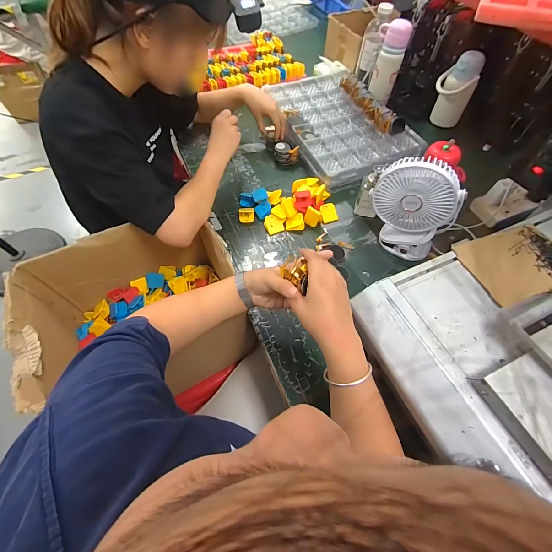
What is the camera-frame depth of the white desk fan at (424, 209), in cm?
57.0
